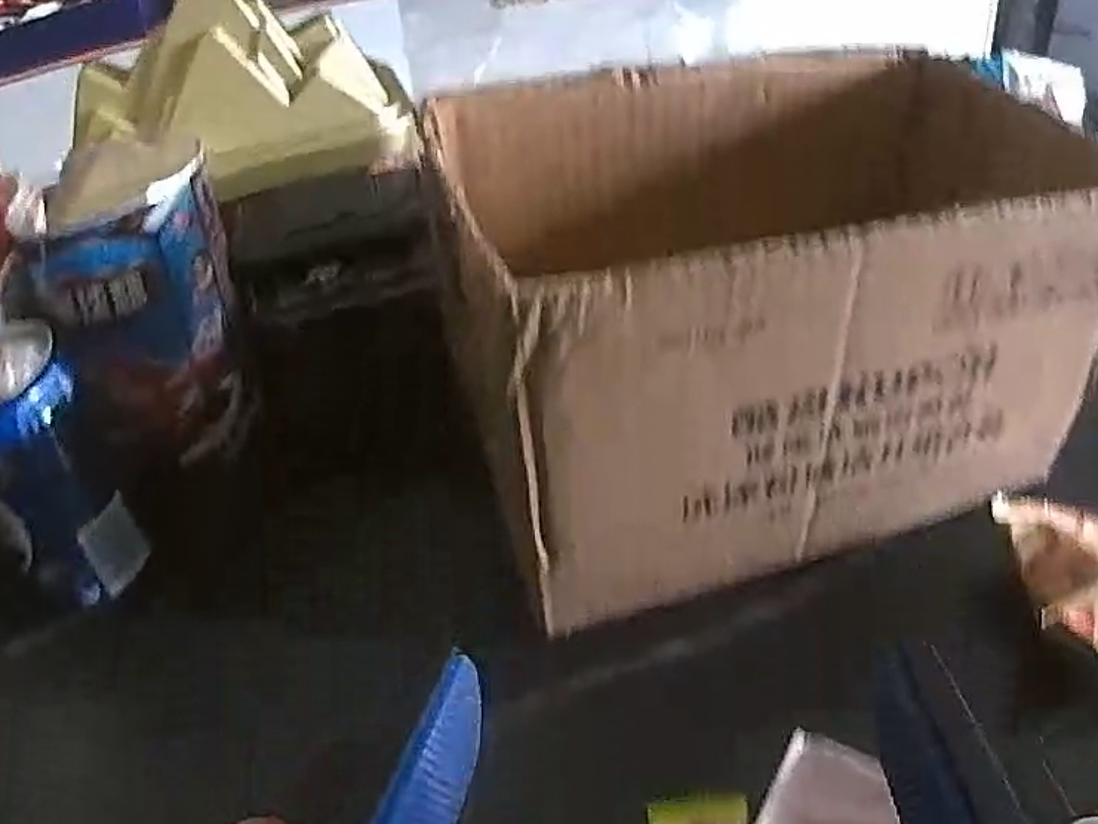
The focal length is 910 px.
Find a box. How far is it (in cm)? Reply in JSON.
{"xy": [774, 313], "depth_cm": 25.5}
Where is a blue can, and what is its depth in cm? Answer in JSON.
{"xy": [8, 399], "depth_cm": 25.5}
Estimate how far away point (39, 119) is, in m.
1.086
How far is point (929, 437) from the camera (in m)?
0.324
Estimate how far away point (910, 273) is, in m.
0.264
